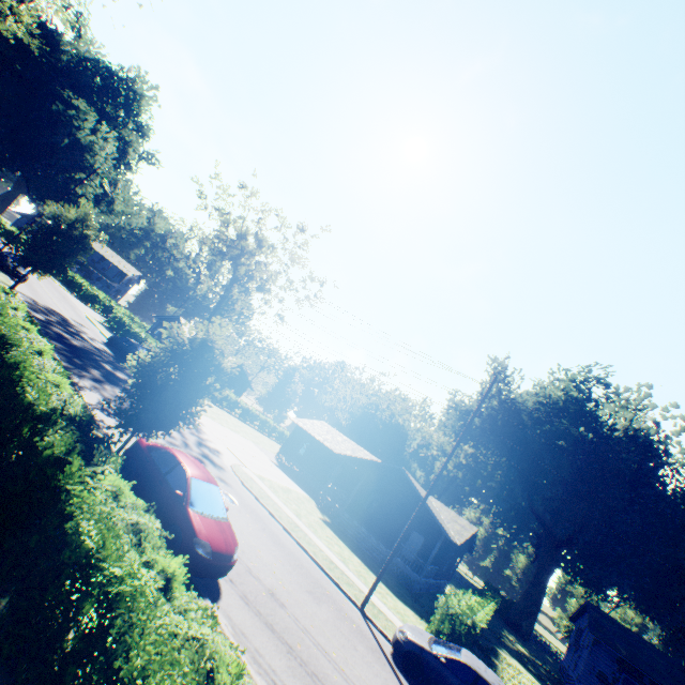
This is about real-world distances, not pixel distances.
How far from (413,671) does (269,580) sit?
19.6ft

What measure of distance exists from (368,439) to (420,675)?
53784 millimetres

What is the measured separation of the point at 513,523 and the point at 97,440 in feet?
221

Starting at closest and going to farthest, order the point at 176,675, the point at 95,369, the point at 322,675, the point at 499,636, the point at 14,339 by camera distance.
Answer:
the point at 176,675 < the point at 322,675 < the point at 14,339 < the point at 95,369 < the point at 499,636

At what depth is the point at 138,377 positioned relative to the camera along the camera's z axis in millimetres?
10727

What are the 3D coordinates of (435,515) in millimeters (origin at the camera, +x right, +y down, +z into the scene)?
(6808, 12712, 25188)

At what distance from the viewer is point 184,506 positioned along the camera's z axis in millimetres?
8781

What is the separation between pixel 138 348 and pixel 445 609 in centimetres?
2929

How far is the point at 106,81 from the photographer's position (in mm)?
41844

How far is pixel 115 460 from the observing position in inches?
257

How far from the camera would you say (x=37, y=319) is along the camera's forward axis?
21531 millimetres

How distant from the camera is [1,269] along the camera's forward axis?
27.6m

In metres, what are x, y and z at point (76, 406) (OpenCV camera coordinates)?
(-6.21, 1.49, 7.99)

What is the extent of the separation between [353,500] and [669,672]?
26.0m

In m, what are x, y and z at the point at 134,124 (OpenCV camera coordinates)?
(-27.29, -28.56, 44.91)

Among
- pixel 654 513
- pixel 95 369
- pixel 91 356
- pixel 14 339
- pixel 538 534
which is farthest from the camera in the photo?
pixel 538 534

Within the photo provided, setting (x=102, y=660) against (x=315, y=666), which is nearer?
(x=102, y=660)

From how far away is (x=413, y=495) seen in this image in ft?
88.7

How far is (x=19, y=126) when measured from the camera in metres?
33.8

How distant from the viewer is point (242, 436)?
36562 mm

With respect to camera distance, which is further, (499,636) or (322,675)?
(499,636)

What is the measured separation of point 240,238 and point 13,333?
95.8 feet

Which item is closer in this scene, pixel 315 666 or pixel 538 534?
pixel 315 666
